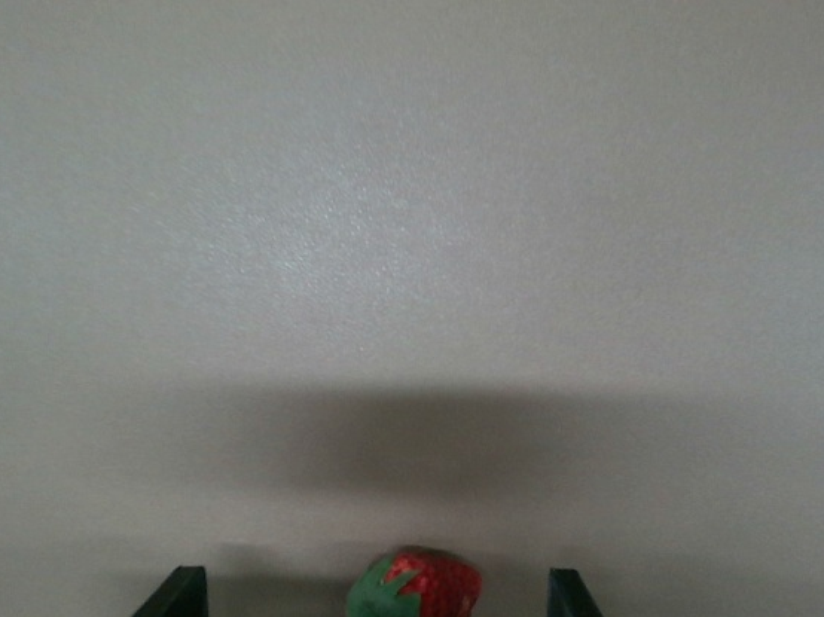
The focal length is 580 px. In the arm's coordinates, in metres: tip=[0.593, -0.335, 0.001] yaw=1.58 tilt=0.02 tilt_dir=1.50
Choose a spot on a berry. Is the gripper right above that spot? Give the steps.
Berry: pixel (414, 610)
Where the gripper would land: (378, 581)
Error right in the picture ≈ 0.010 m
Error up in the picture ≈ 0.001 m
Picture right, in the arm's axes = (cos(yaw), sin(yaw)) = (cos(1.58), sin(1.58)) = (-0.009, 1.000)
Picture up, in the arm's axes = (-sin(yaw), cos(yaw)) = (-1.000, -0.009)
Move = error right × picture right + error up × picture up = 0.010 × (-0.009, 1.000) + 0.001 × (-1.000, -0.009) = (-0.001, 0.010) m
Target = tip + move = (0.593, -0.335) + (-0.001, 0.010) = (0.592, -0.325) m
Distance to move = √((-0.001)² + 0.010²) = 0.010 m
Lined up (within 0.02 m)? 0.010 < 0.02, so yes
